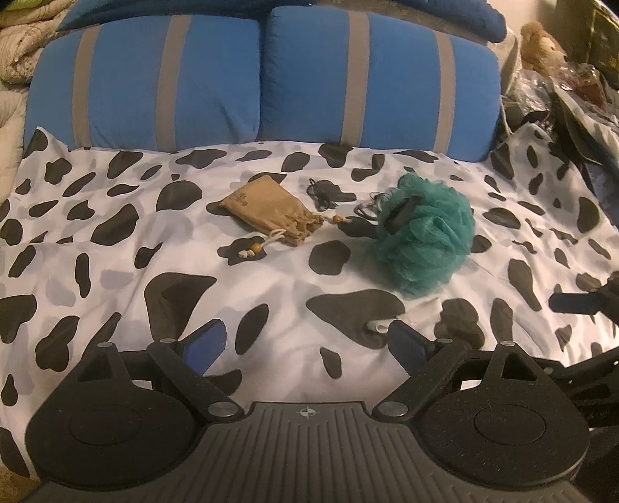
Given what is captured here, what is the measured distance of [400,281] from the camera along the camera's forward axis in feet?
1.00

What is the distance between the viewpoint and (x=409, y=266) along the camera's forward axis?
0.29 m

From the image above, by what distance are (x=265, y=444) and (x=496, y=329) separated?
1.059ft

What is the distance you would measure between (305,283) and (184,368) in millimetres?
234

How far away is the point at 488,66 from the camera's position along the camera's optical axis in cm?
48.9

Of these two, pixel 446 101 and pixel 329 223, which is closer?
pixel 329 223

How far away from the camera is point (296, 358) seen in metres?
0.23

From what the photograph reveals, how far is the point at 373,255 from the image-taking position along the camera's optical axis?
0.35 metres

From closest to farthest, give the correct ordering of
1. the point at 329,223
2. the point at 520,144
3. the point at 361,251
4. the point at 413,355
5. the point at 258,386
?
the point at 413,355 < the point at 258,386 < the point at 361,251 < the point at 329,223 < the point at 520,144

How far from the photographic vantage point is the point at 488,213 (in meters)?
0.44

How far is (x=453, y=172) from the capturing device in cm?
51.1

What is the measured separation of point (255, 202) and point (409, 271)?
0.22 metres

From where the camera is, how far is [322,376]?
0.743 feet

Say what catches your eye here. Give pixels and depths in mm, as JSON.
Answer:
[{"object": "tan drawstring pouch", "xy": [271, 211], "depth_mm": 373}]

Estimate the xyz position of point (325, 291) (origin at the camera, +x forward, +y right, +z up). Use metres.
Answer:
(0.304, 0.021, -0.036)

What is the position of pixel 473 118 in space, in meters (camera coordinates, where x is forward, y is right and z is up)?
(0.546, 0.401, 0.333)

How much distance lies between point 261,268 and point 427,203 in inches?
7.51

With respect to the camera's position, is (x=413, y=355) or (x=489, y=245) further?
(x=489, y=245)
